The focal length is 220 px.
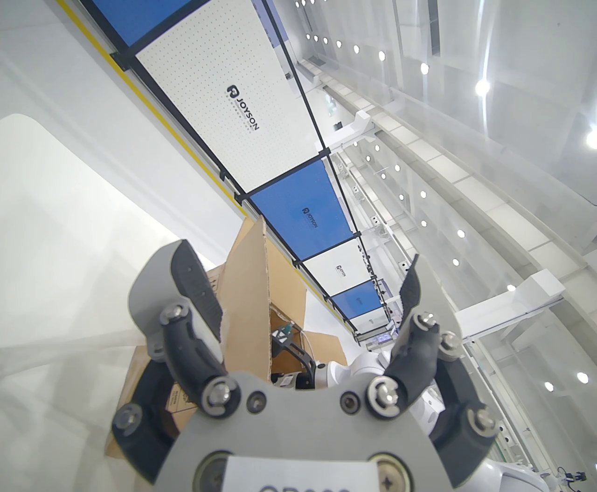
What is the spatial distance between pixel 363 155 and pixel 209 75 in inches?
312.53

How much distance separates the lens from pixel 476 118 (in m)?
5.01

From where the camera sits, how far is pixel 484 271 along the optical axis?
575.8 centimetres

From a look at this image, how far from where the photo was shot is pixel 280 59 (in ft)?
5.93

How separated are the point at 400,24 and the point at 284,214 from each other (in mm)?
6429

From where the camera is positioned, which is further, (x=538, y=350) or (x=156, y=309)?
(x=538, y=350)

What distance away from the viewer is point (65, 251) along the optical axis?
0.30m

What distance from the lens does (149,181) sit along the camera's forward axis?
137.9 centimetres

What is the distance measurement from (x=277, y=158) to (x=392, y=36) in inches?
254.48

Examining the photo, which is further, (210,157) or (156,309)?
(210,157)

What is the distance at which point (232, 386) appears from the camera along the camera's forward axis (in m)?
0.06

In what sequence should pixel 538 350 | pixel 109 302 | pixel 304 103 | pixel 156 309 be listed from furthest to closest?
pixel 538 350 > pixel 304 103 > pixel 109 302 > pixel 156 309

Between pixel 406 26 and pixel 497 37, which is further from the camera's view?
pixel 406 26

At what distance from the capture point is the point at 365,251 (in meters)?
3.58

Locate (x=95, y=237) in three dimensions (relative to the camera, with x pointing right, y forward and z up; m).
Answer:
(-0.340, 0.346, 0.013)

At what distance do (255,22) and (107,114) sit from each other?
1222 mm

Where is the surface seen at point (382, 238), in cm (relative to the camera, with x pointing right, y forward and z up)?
(263.3, 752.7, 26.1)

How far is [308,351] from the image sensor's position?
0.54 metres

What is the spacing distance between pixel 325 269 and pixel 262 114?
246.1cm

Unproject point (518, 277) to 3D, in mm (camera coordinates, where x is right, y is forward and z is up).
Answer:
(5069, 5003, -761)

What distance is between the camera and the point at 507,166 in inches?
191.43

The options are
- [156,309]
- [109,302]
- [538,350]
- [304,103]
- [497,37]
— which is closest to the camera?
[156,309]

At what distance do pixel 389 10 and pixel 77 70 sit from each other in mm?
7500
